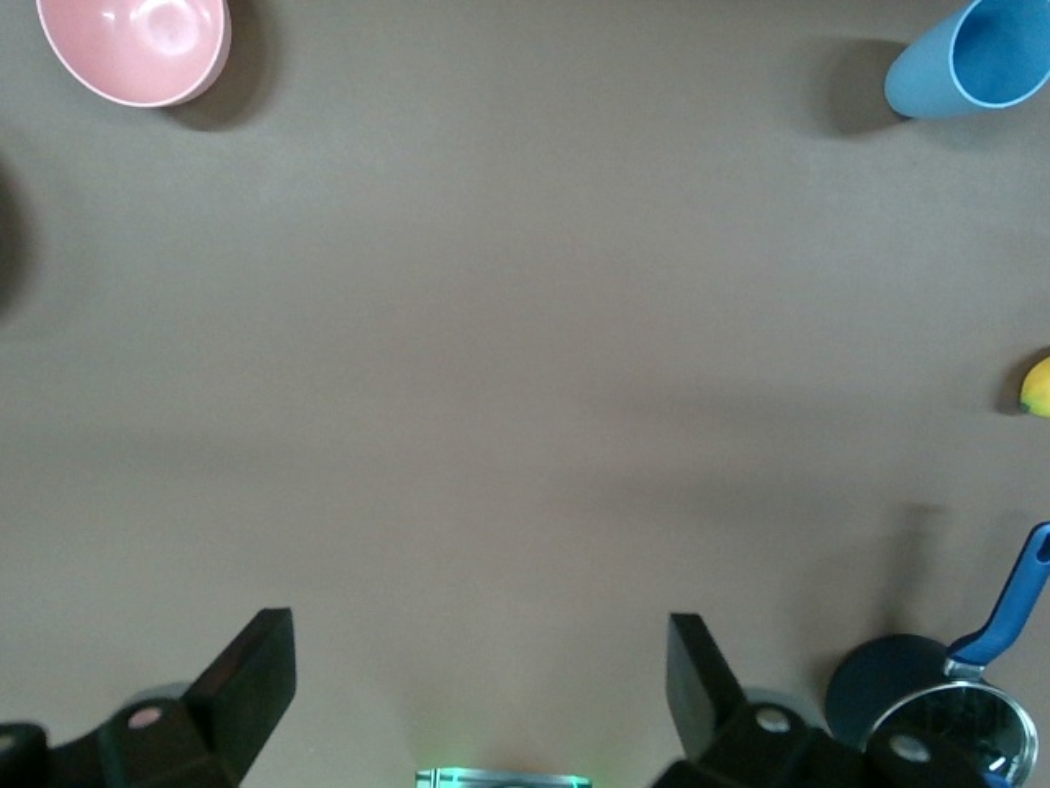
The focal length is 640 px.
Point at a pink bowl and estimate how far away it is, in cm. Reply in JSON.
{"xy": [143, 53], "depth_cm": 51.0}
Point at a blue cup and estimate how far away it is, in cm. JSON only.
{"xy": [981, 61], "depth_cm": 50.2}
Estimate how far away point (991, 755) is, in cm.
58.2
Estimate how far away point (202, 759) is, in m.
0.09
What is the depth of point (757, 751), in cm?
9.7
